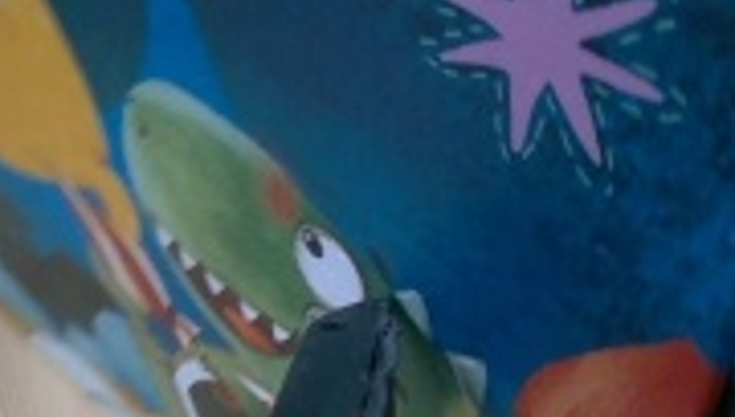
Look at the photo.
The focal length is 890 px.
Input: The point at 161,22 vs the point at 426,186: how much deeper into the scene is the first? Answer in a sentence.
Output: From the camera, the point at 161,22 is more distant than the point at 426,186 by 2.7cm.
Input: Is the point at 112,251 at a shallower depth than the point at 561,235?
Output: No.
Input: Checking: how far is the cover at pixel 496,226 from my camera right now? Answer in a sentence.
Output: In camera coordinates, the cover at pixel 496,226 has a depth of 8.5cm.
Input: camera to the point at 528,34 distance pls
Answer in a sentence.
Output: Seen from the camera, the point at 528,34 lies at a depth of 7.4cm.
